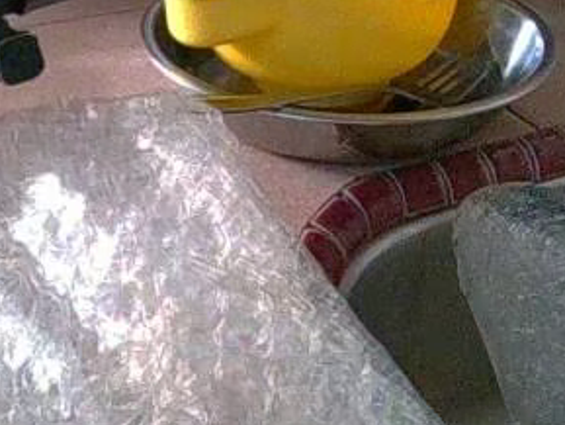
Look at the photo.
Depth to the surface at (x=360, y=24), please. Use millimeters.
274
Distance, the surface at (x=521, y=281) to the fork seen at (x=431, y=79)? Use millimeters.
238
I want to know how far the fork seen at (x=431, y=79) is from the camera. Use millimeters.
318
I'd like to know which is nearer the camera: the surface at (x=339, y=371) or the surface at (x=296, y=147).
surface at (x=339, y=371)
